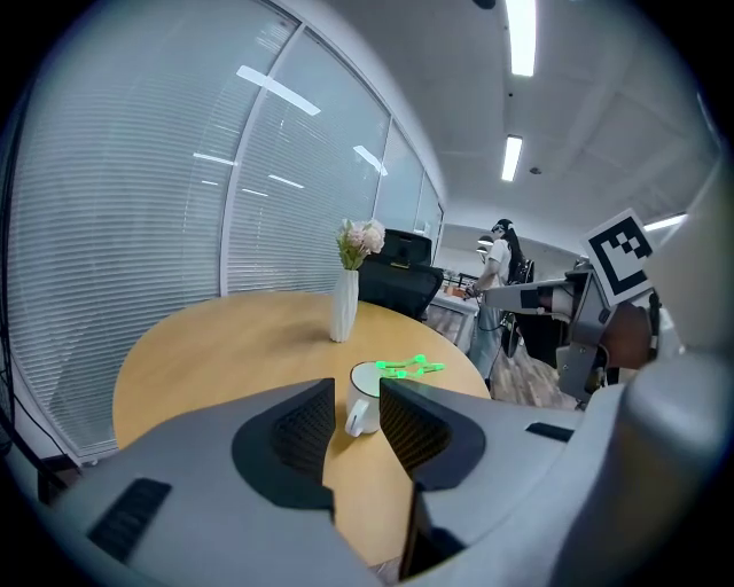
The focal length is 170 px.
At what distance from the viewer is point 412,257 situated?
885mm

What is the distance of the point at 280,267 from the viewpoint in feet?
2.86

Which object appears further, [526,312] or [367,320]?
[367,320]

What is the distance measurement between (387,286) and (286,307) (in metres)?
0.56

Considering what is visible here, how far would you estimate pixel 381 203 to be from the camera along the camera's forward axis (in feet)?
4.88

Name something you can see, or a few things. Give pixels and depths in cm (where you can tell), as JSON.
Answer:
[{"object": "star stick", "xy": [410, 368]}, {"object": "cup", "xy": [365, 397], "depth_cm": 19.6}]

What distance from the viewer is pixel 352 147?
1002 mm

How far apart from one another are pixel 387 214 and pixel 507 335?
1.60m

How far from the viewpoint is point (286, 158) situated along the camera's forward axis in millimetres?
691

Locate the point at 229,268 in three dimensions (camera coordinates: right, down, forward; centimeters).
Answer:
(-60.2, -11.1, 65.2)

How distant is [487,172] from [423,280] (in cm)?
413.9

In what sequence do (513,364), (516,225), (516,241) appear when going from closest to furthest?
(516,241)
(513,364)
(516,225)

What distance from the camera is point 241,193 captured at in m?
0.59

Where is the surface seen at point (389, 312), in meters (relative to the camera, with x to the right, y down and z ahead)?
(0.121, 0.095, 0.869)

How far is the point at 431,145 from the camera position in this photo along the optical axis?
2.15 m

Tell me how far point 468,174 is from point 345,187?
397.9 cm

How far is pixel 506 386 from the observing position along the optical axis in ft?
4.88

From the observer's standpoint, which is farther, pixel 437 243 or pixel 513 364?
pixel 437 243
